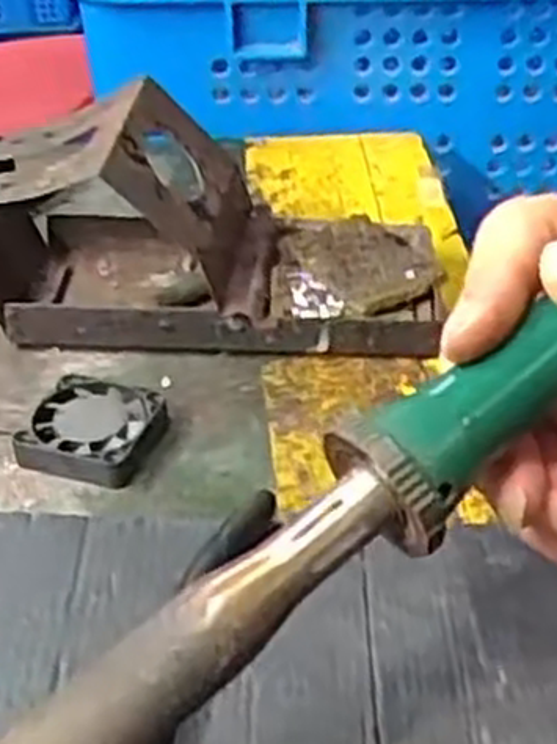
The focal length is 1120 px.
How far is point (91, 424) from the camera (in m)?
0.37
